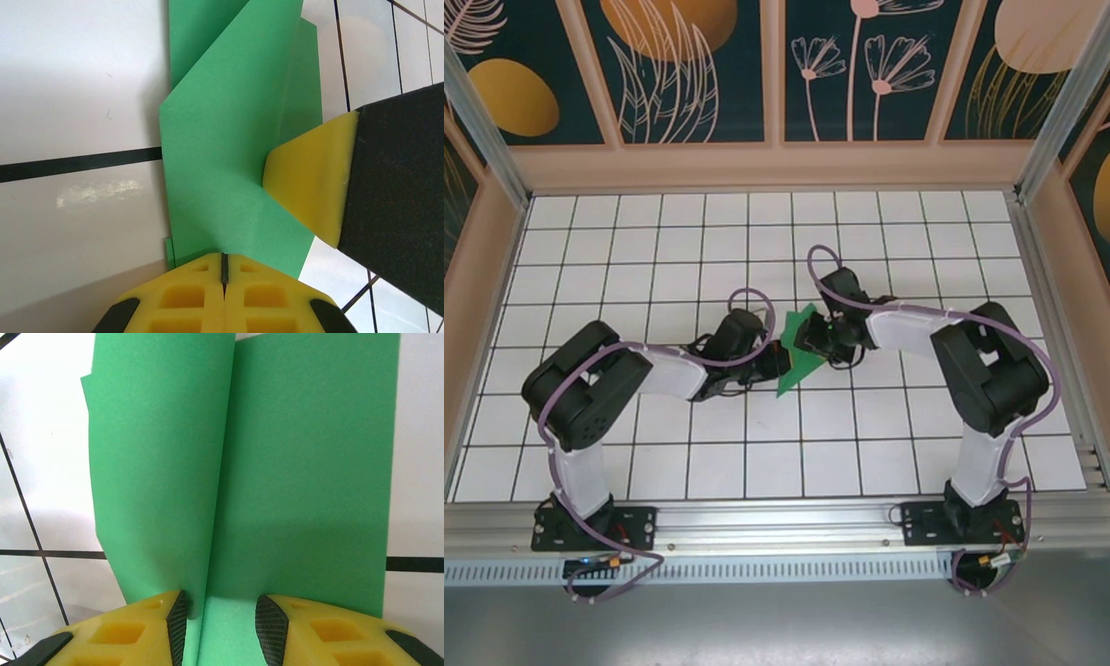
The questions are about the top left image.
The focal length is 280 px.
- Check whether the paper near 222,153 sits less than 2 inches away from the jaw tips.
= yes
